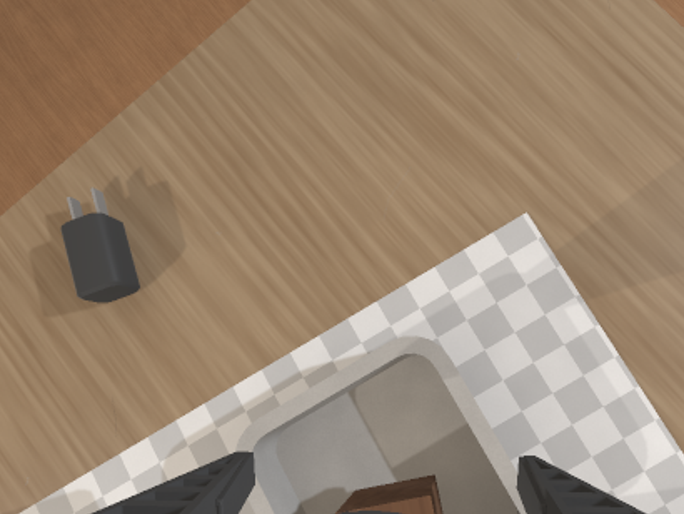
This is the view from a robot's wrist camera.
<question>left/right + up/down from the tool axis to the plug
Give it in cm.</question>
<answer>13.5 centimetres to the left; 6.7 centimetres up.</answer>
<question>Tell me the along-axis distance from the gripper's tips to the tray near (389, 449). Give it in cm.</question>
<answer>5.1 centimetres.</answer>
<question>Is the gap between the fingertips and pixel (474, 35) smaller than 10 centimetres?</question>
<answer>Nope.</answer>
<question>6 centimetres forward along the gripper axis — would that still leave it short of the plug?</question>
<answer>Yep.</answer>
